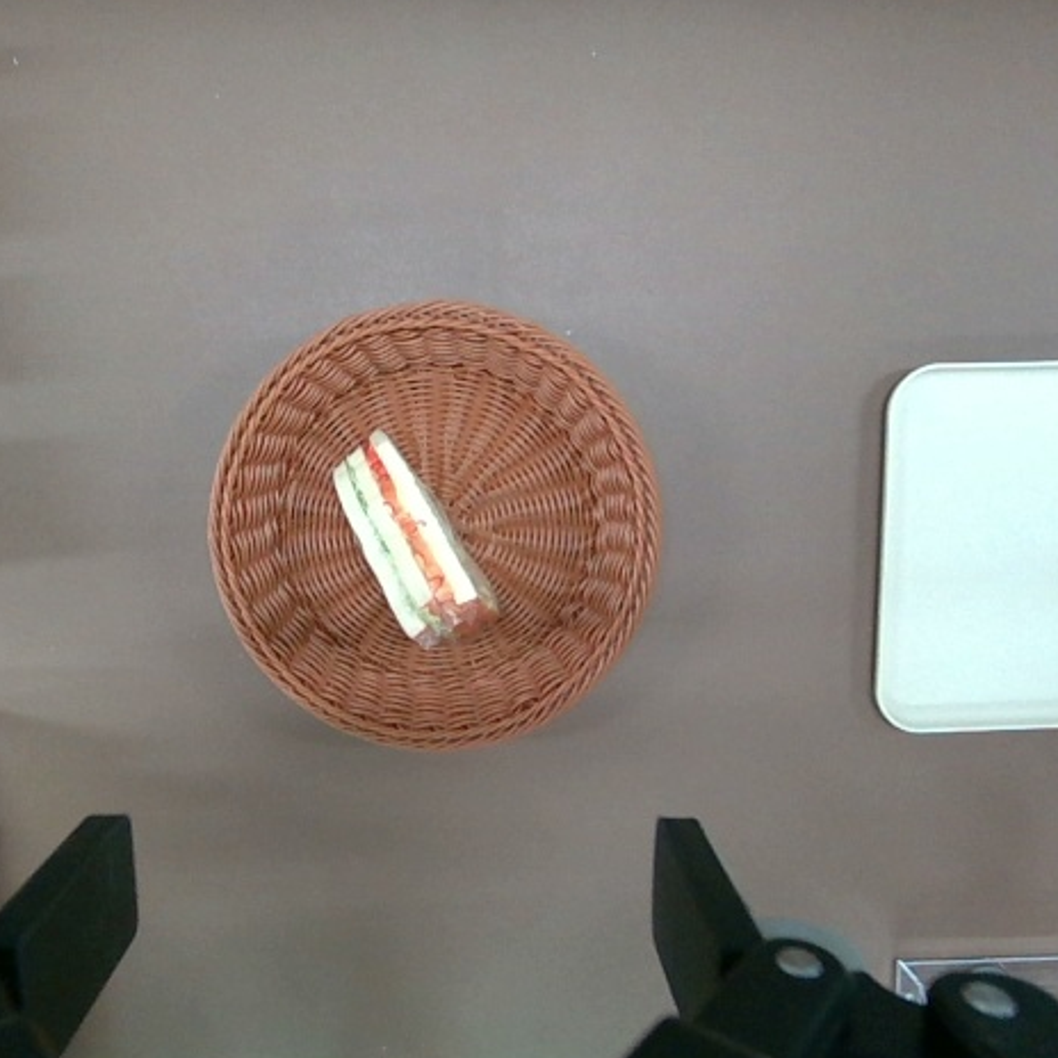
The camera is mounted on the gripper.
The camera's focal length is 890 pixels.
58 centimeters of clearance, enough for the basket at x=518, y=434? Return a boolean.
true
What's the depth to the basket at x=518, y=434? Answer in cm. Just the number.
60.9
